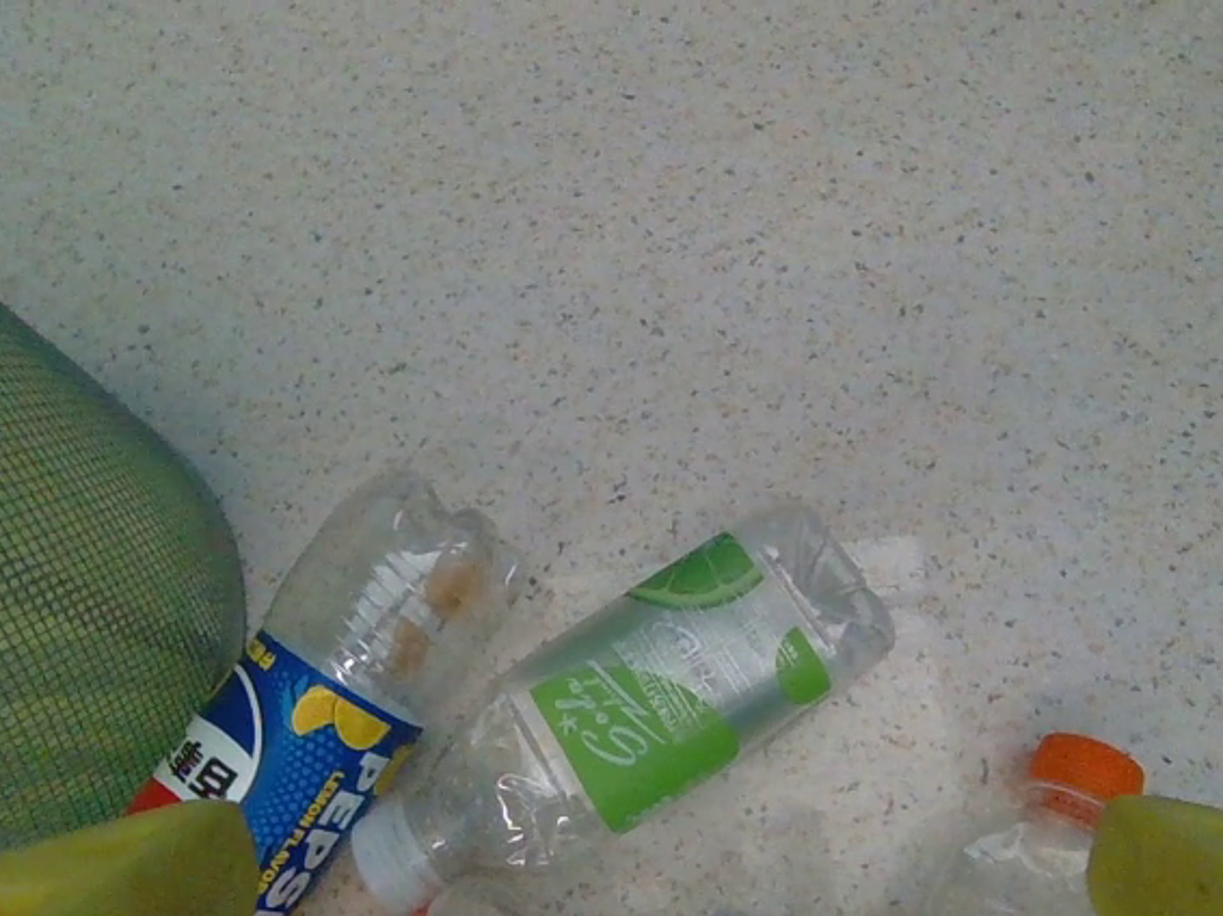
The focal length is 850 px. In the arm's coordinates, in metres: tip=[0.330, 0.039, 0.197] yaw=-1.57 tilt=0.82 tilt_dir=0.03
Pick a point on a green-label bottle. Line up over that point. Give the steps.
Green-label bottle: at (653, 716)
Going straight down, the gripper lands at: (687, 841)
Offset right in the picture ≈ -0.008 m
Offset up in the picture ≈ 0.031 m
Picture right, in the arm's axes = (cos(yaw), sin(yaw)) = (cos(-1.57), sin(-1.57)) = (0.001, -1.000)
Picture up, in the arm's axes = (-sin(yaw), cos(yaw)) = (1.000, 0.001)
Move = offset right × picture right + offset up × picture up = -0.008 × (0.001, -1.000) + 0.031 × (1.000, 0.001) = (0.031, 0.008) m
Target = tip + move = (0.330, 0.039) + (0.031, 0.008) = (0.361, 0.047) m
Length of the move = √(0.031² + 0.008²) = 0.032 m
Already lined up (within 0.02 m)? 0.032 ≥ 0.02, so no
